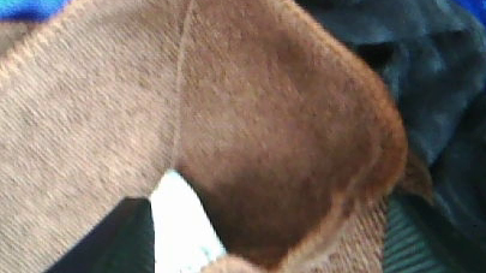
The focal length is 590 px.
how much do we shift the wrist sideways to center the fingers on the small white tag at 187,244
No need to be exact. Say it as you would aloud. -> Left twenty millimetres.
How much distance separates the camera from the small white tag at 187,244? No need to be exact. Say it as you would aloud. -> One hundred fifty-three millimetres.
